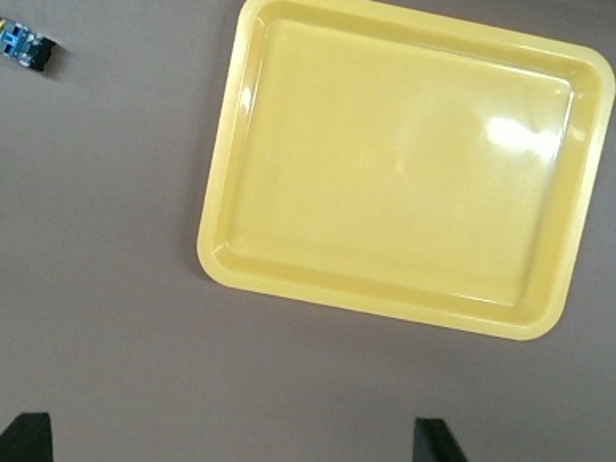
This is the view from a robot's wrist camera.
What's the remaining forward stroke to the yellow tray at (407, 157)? 0.403 metres
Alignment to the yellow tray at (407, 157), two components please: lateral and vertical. 0.131 metres to the right, 0.058 metres up
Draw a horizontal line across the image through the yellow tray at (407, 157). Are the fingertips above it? no
